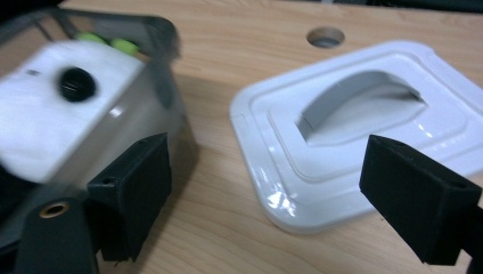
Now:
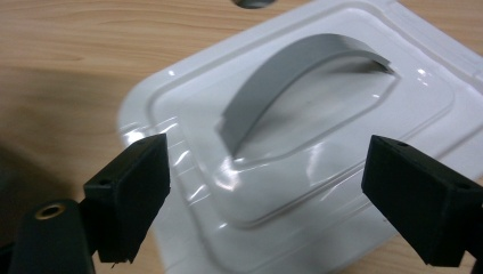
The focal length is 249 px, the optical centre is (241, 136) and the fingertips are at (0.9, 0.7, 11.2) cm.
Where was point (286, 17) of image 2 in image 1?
[348, 57]
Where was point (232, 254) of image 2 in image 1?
[299, 193]
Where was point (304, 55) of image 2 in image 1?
[361, 82]
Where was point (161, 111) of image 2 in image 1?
[257, 108]
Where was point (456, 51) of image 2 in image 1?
[474, 92]
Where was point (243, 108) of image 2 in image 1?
[314, 112]
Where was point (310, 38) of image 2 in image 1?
[365, 72]
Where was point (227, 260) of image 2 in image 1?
[295, 196]
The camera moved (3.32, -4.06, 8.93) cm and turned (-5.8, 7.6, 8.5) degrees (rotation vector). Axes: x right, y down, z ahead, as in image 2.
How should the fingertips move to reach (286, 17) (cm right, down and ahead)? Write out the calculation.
Match in image 1: (348, 57)
Lens distortion: small
Corrected for the turn = (348, 57) rotated by (5.8, -7.6, -8.5) degrees = (300, 20)
Parallax in x = 300 − 286 = 14 px
Pixels from centre = 300 − 241 = 59 px
Depth = (focal length × move right − pixels from centre × move ahead) ÷ parallax = (249 × 3.32 − 59 × 8.93) ÷ 14 = (826.68 − 526.87) ÷ 14 = 299.81 ÷ 14 = 21.4 cm
Right of the camera = (x − centre x) × depth ÷ focal length = (286 − 241) × 21.4 ÷ 249 = 3.9 cm
Down from the camera = (y − centre y) × depth ÷ focal length = (17 − 136) × 21.4 ÷ 249 = -10.2 cm
Offset = (right, down, depth) − fingertips = (3.9, -10.2, 21.4) − (0.9, 0.7, 11.2) = (3.0, -10.9, 10.2) cm
Between the fingers? no
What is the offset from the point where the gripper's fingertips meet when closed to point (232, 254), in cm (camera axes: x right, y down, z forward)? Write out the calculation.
Match in image 1: (299, 193)
Lens distortion: small
Corrected for the turn = (299, 193) rotated by (5.8, -7.6, -8.5) degrees = (270, 160)
Parallax in y = 160 − 254 = -94 px
Pixels from centre = 160 − 136 = 24 px
Depth = (focal length × move down − pixels from centre × move ahead) ÷ parallax = (249 × (-4.06) − 24 × 8.93) ÷ (-94) = (-1010.94 − 214.32) ÷ (-94) = -1225.26 ÷ (-94) = 13.0 cm
Right of the camera = (x − centre x) × depth ÷ focal length = (232 − 241) × 13.0 ÷ 249 = -0.5 cm
Down from the camera = (y − centre y) × depth ÷ focal length = (254 − 136) × 13.0 ÷ 249 = 6.2 cm
Offset = (right, down, depth) − fingertips = (-0.5, 6.2, 13.0) − (0.9, 0.7, 11.2) = (-1.4, 5.5, 1.8) cm
Between the fingers? no
